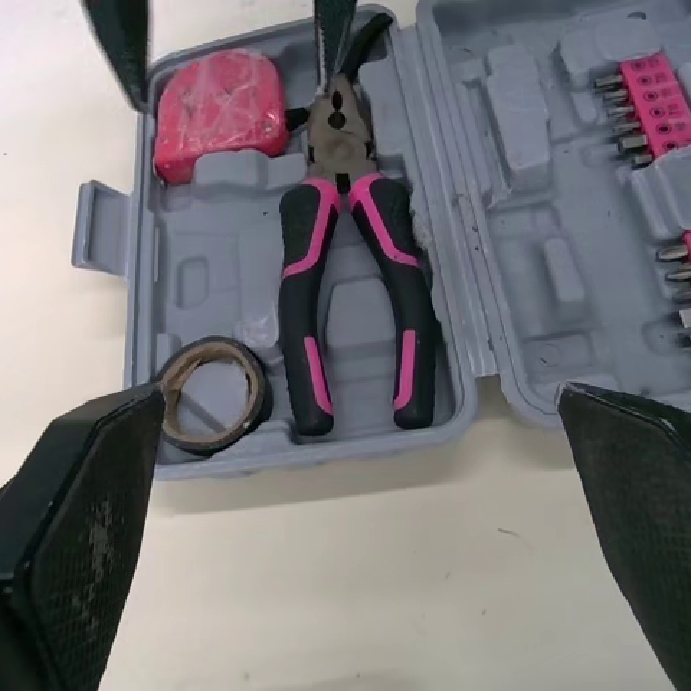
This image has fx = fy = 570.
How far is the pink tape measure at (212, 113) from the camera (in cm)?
25.0
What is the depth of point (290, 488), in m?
0.193
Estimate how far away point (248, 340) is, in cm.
20.6
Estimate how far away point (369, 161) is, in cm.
22.1
